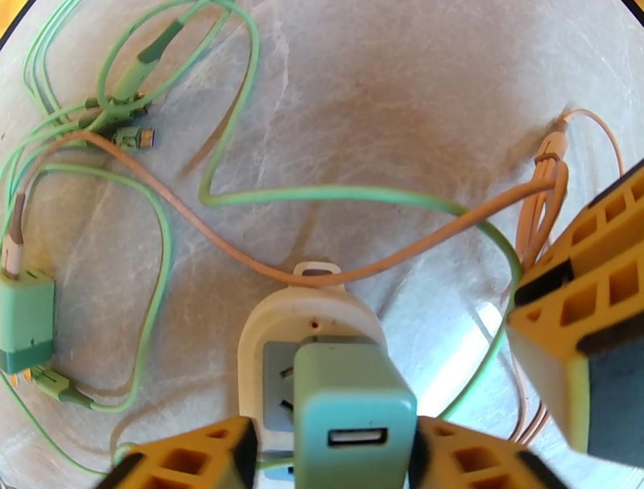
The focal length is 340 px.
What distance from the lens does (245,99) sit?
0.13m

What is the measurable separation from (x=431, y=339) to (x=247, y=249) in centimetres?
8.5

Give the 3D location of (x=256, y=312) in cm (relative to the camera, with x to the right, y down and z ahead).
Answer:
(-2.3, 1.8, 11.1)

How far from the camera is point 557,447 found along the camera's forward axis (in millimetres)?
142

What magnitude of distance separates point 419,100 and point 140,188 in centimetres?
12.8

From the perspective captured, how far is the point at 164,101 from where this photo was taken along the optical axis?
0.13 m

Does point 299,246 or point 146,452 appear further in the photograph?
point 299,246

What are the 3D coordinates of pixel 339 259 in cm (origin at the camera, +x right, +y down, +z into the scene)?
(0.5, 0.1, 13.4)

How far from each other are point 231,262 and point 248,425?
0.07 m

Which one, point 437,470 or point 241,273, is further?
point 241,273

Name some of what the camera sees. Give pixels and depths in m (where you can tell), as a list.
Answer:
- orange cable (468, 222)
- plug (353, 402): 0.066 m
- socket (311, 318): 0.106 m

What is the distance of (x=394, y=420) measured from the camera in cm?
6.6

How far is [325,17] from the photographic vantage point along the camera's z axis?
0.13 metres

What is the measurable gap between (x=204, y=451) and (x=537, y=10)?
0.27 meters

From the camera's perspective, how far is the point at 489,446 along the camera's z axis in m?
0.07

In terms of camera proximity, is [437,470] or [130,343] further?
[130,343]

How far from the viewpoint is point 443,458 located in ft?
0.21

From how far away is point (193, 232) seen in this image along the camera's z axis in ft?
0.43
